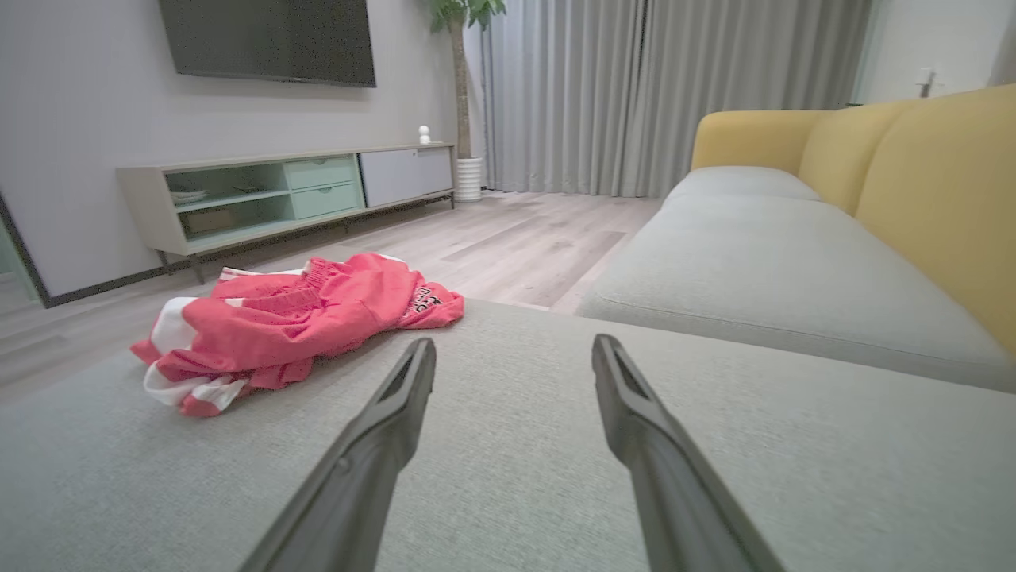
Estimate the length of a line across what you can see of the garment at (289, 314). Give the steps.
Actual size ≈ 28.1 cm
Endpoints: (147, 370), (408, 268)
Size in the image = √((408 − 147)² + (370 − 268)²) = 280 px
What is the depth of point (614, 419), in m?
0.087
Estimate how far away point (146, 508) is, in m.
0.239
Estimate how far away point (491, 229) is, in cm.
253.1
